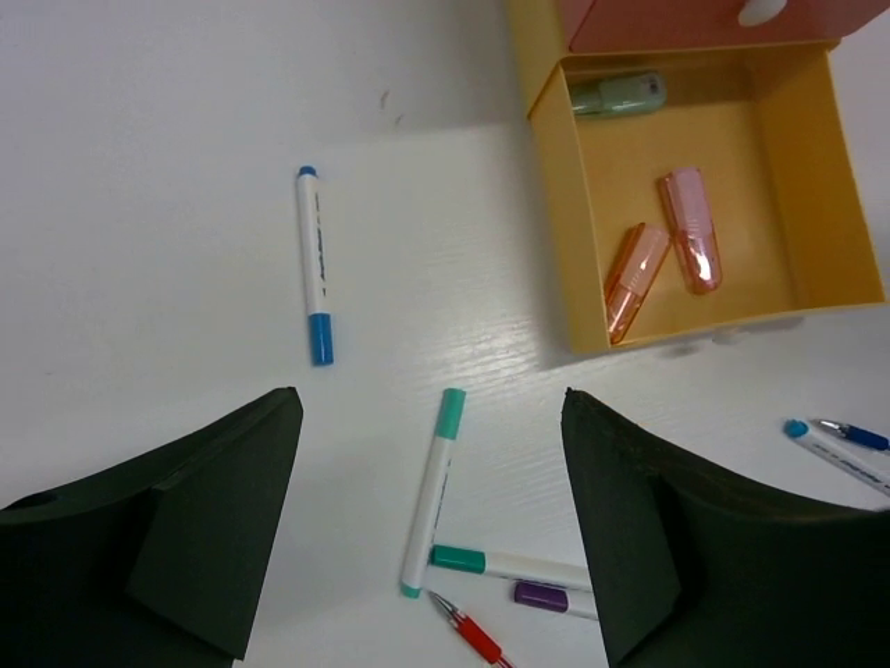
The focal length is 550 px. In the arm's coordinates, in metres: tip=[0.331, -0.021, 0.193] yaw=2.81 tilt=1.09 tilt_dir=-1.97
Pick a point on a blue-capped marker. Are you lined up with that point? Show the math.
Blue-capped marker: at (308, 180)
Spot straight below the gripper: (397, 429)
Offset right in the image: about -0.057 m
Offset up in the image: about 0.150 m
Image right, in the arm's axes = (cos(yaw), sin(yaw)) = (cos(2.81), sin(2.81)) = (-0.946, 0.326)
Image up, in the arm's axes = (-sin(yaw), cos(yaw)) = (-0.326, -0.946)
Move = offset right * image right + offset up * image up = -0.057 * (-0.946, 0.326) + 0.150 * (-0.326, -0.946) = (0.005, -0.160) m
Goal = tip + move = (0.331, -0.021) + (0.005, -0.160) = (0.336, -0.181) m
Distance to move = sqrt(0.005^2 + (-0.160)^2) = 0.160 m
Lined up (within 0.02 m)? 0.160 >= 0.02, so no
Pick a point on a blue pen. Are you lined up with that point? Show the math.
Blue pen: at (848, 432)
Spot straight below the gripper: (397, 429)
Offset right in the image: about 0.310 m
Offset up in the image: about -0.004 m
Image right, in the arm's axes = (cos(yaw), sin(yaw)) = (cos(2.81), sin(2.81)) = (-0.946, 0.326)
Image up, in the arm's axes = (-sin(yaw), cos(yaw)) = (-0.326, -0.946)
Move = offset right * image right + offset up * image up = 0.310 * (-0.946, 0.326) + (-0.004) * (-0.326, -0.946) = (-0.292, 0.105) m
Goal = tip + move = (0.331, -0.021) + (-0.292, 0.105) = (0.039, 0.084) m
Distance to move = sqrt((-0.292)^2 + 0.105^2) = 0.310 m
Lined up (within 0.02 m)? 0.310 >= 0.02, so no
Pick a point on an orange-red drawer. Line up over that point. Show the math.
Orange-red drawer: at (598, 27)
Spot straight below the gripper: (397, 429)
Offset right in the image: about 0.095 m
Offset up in the image: about 0.197 m
Image right, in the arm's axes = (cos(yaw), sin(yaw)) = (cos(2.81), sin(2.81)) = (-0.946, 0.326)
Image up, in the arm's axes = (-sin(yaw), cos(yaw)) = (-0.326, -0.946)
Move = offset right * image right + offset up * image up = 0.095 * (-0.946, 0.326) + 0.197 * (-0.326, -0.946) = (-0.154, -0.155) m
Goal = tip + move = (0.331, -0.021) + (-0.154, -0.155) = (0.177, -0.176) m
Distance to move = sqrt((-0.154)^2 + (-0.155)^2) = 0.218 m
Lined up before moving (within 0.02 m)? 0.218 >= 0.02, so no
